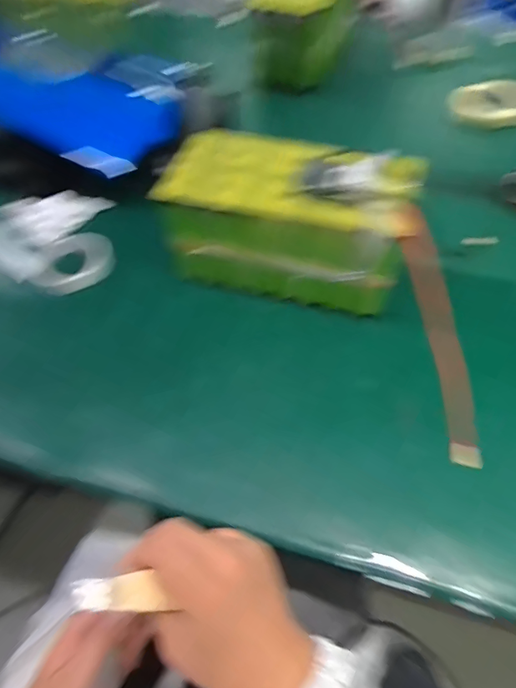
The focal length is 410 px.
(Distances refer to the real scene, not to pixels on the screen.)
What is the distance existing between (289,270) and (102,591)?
381mm

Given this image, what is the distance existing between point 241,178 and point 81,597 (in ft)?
1.37

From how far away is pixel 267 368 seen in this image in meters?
0.52

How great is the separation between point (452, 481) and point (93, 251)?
57.1 cm

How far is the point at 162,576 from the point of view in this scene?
10.81 inches

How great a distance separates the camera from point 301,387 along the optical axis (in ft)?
1.65

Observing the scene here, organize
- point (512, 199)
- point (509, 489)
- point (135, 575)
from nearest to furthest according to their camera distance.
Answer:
point (135, 575), point (509, 489), point (512, 199)

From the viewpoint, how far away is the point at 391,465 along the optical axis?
1.624 feet

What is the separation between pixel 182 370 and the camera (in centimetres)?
54.1

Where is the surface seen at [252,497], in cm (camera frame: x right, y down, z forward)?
(-0.6, 17.7, 47.0)

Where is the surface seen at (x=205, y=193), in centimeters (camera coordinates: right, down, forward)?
(-6.0, -17.0, 46.2)

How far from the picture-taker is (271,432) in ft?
1.60

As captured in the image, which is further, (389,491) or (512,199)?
(512,199)

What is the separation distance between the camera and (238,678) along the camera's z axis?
0.837 ft

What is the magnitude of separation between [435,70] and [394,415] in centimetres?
79.1

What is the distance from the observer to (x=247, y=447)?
482mm

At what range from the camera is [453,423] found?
43.5 centimetres

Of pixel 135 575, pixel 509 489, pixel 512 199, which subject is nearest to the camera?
pixel 135 575

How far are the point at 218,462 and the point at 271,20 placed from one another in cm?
75.2

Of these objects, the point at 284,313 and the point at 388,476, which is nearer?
the point at 388,476

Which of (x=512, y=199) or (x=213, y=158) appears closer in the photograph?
(x=213, y=158)

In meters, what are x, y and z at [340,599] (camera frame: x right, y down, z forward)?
(0.097, 0.301, 0.481)
